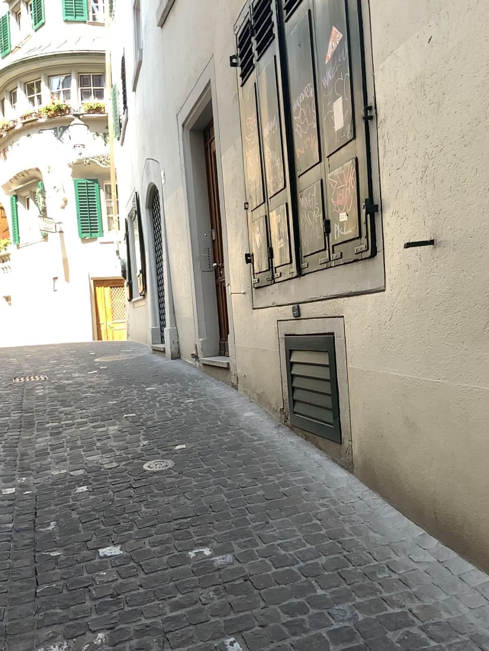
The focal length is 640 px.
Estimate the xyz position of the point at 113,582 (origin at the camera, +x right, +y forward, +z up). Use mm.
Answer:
(-524, 2559, -1028)

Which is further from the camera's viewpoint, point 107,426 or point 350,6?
point 107,426

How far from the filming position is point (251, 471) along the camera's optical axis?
144 inches

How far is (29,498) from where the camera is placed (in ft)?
11.5

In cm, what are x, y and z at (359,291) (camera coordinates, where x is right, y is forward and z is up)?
(58, 325, 17)

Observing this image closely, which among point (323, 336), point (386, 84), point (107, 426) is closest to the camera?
point (386, 84)

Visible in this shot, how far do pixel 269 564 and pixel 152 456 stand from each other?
162 cm

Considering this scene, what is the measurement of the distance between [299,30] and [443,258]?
207 cm

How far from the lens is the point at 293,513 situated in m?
3.06

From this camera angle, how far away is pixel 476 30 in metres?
2.16

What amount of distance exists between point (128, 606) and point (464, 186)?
1.97 meters

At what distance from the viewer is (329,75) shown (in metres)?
3.36

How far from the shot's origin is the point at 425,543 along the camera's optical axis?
2665mm

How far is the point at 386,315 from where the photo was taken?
298 centimetres

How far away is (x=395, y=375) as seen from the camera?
2928 millimetres

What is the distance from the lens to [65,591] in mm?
2522

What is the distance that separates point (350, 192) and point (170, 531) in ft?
6.10

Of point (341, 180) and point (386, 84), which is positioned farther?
point (341, 180)

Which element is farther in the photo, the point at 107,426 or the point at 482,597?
the point at 107,426

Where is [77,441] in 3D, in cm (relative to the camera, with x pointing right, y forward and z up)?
(-118, 454, -82)

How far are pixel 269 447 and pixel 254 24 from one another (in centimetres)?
295

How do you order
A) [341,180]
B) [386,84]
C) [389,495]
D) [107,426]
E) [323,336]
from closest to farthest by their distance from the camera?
1. [386,84]
2. [389,495]
3. [341,180]
4. [323,336]
5. [107,426]

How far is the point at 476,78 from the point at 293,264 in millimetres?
2031
